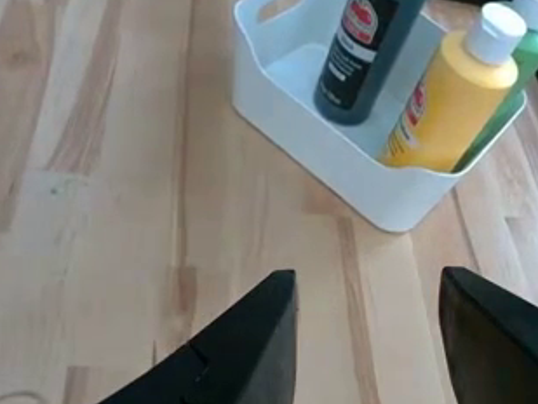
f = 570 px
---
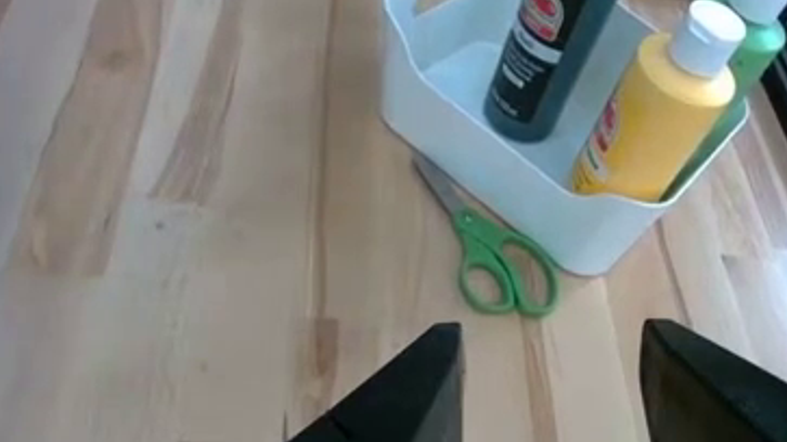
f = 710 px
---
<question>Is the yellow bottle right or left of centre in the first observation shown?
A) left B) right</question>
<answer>B) right</answer>
